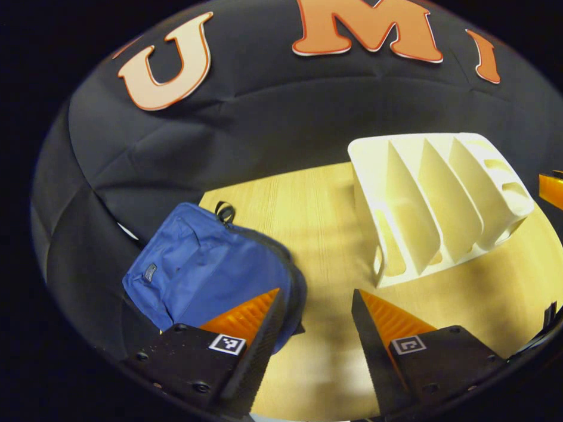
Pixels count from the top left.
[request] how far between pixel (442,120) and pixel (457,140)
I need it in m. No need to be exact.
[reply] They're about 0.21 meters apart.
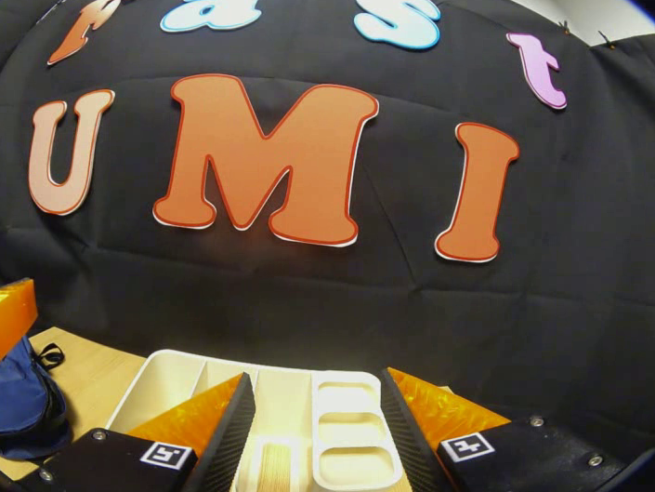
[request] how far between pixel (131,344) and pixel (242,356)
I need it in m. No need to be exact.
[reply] They're about 0.29 meters apart.
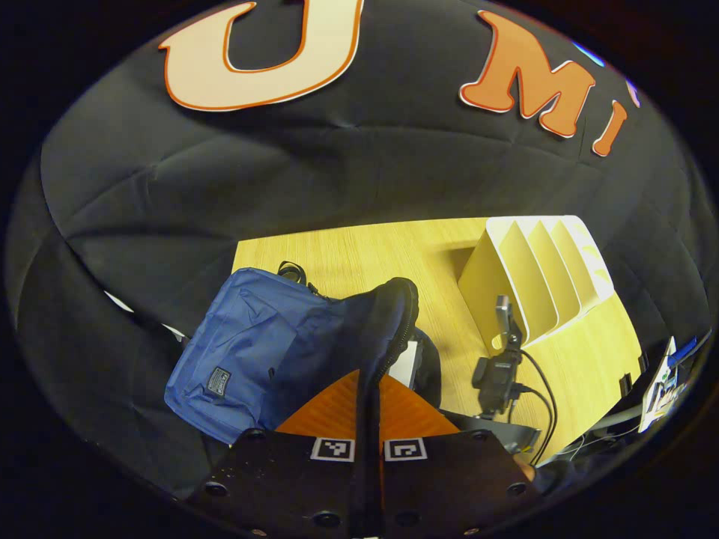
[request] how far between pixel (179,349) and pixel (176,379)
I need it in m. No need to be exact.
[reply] They're about 0.45 meters apart.
